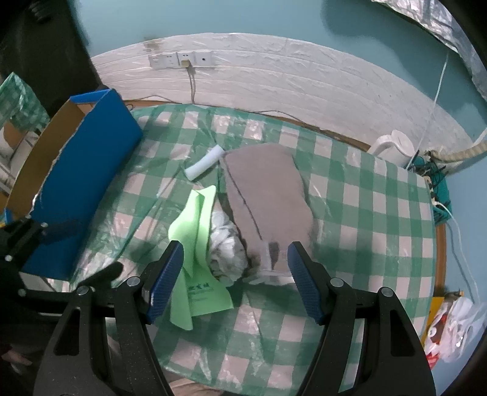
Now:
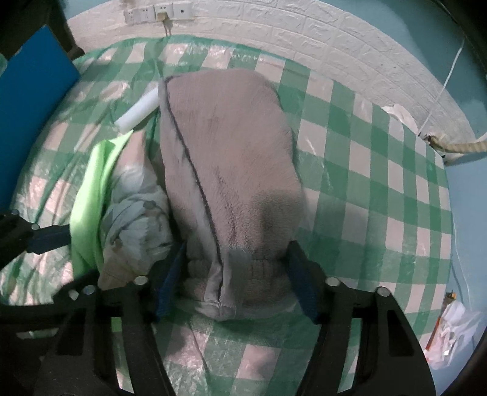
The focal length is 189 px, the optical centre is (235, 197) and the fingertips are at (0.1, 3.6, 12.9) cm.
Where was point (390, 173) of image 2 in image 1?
[375, 201]
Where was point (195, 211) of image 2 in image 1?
[252, 233]
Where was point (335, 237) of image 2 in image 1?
[335, 247]
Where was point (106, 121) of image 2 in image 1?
[180, 176]
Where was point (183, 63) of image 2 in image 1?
[229, 134]
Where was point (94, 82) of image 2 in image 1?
[160, 141]
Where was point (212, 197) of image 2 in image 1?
[264, 226]
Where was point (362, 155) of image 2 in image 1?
[353, 192]
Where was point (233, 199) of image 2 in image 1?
[276, 227]
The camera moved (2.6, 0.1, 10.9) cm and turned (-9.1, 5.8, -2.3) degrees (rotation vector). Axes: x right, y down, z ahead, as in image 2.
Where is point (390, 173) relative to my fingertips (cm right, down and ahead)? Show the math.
In image 1: (375, 201)
Lens distortion: too large to triangulate
Depth ≈ 16.1 cm
Right of the camera ≈ 17.9 cm
Down from the camera ≈ -2.8 cm
From the fingertips = (right, down, depth) - fingertips = (17.9, -2.8, 16.1) - (0.1, 3.6, 12.9) = (17.8, -6.4, 3.2) cm
Would the fingertips close on that exact spot? no
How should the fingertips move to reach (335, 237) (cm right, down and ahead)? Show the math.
In image 1: (335, 247)
Lens distortion: too large to triangulate
Depth ≈ 14.4 cm
Right of the camera ≈ 8.7 cm
Down from the camera ≈ 3.5 cm
From the fingertips = (right, down, depth) - fingertips = (8.7, 3.5, 14.4) - (0.1, 3.6, 12.9) = (8.6, -0.1, 1.5) cm
Would the fingertips close on that exact spot? no
